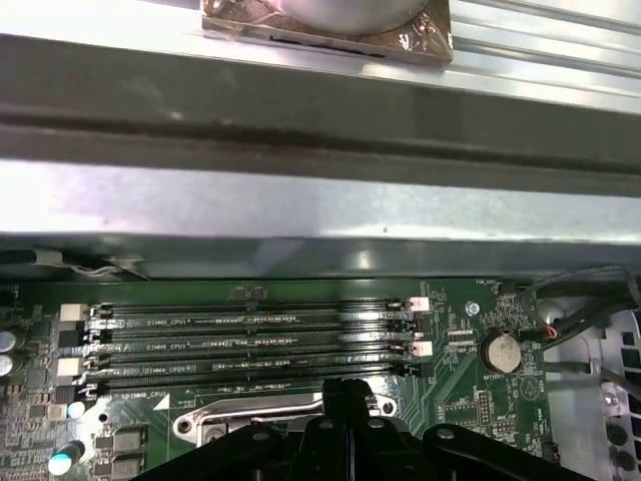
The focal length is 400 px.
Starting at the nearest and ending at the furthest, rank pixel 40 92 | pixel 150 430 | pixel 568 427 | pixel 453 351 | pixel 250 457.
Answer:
1. pixel 40 92
2. pixel 250 457
3. pixel 150 430
4. pixel 453 351
5. pixel 568 427

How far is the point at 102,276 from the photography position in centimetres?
16.0

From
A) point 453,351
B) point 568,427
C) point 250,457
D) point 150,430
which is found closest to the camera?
point 250,457

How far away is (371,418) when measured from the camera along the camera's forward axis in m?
0.117

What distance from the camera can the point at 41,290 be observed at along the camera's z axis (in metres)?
0.165

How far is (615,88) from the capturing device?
30.6 cm

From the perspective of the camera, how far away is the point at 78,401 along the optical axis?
154mm

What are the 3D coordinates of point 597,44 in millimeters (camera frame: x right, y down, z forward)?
(220, -158, 309)

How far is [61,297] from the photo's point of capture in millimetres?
166

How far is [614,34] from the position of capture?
12.37 inches

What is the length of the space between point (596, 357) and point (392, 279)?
157 millimetres

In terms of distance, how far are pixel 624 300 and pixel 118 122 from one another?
0.947 ft

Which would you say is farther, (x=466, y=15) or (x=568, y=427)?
(x=466, y=15)

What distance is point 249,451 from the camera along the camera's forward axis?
0.091 meters

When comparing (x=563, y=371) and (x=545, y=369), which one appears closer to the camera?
(x=545, y=369)

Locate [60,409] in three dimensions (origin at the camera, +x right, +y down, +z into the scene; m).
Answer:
(-0.104, 0.066, 0.159)

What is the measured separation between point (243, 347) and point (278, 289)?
1.21 inches

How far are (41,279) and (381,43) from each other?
0.221 m

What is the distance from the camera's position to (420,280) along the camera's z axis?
0.661ft

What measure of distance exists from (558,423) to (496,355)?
73 millimetres

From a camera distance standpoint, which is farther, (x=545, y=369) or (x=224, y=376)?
(x=545, y=369)

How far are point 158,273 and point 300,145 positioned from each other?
0.146 meters

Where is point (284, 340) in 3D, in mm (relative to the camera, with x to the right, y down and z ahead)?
(-15, 44, 185)
